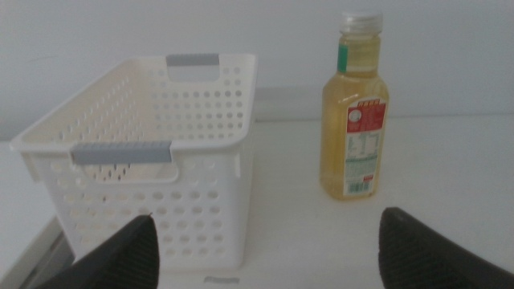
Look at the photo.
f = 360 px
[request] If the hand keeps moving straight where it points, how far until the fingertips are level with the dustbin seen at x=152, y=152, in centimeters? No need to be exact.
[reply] Approx. 13 cm
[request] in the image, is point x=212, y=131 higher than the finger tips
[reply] Yes
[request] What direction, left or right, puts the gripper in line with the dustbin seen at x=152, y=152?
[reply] Left
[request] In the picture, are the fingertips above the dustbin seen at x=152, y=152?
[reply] No
